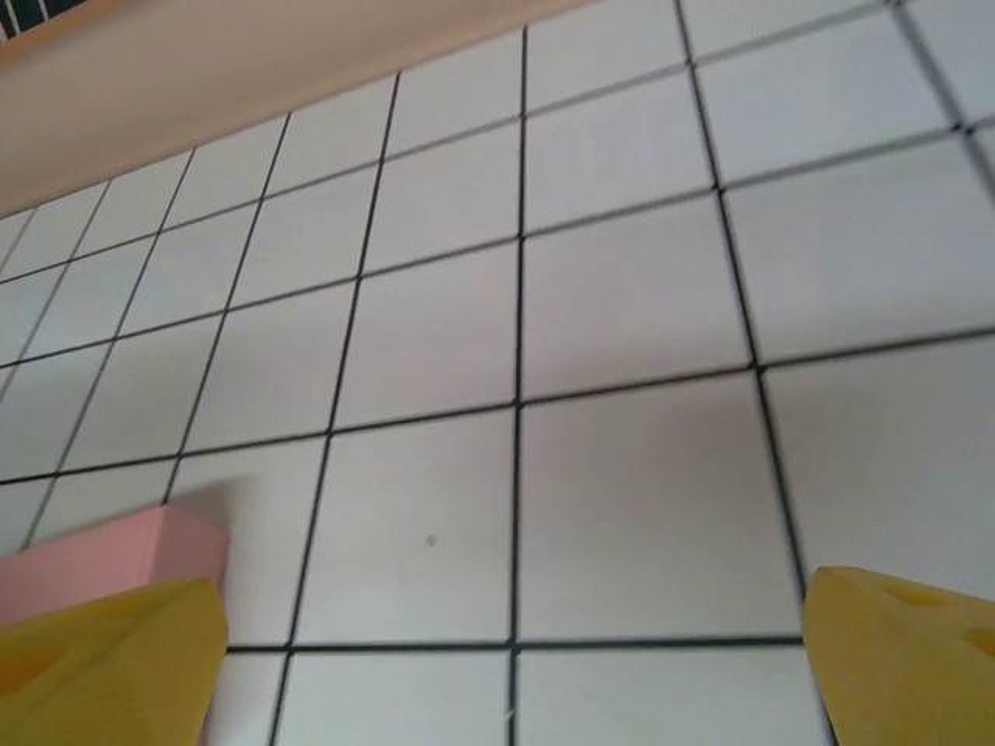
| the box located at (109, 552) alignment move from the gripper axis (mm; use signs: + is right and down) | (-172, 114) |
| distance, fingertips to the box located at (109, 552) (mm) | 248 |
